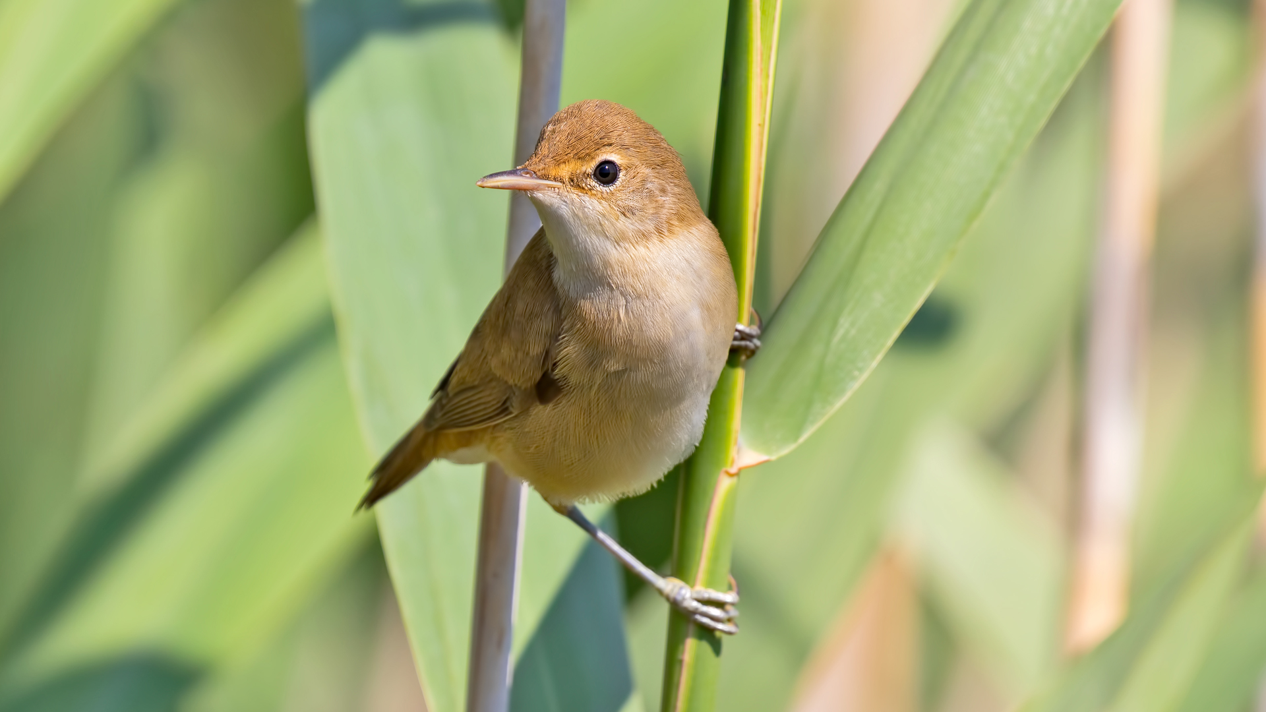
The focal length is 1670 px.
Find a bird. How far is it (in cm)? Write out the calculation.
Position in the image: (593, 336)
Edges: (566, 515), (627, 108)
Apparent span = √((627 − 566)² + (515 − 108)²) = 412 px
Real span ≈ 6.3 cm
Distance = focal length × real span ÷ apparent span = 1670 × 6.3 ÷ 412 = 25.5 cm
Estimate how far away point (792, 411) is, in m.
0.224
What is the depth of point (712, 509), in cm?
22.3
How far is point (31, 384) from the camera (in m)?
0.325
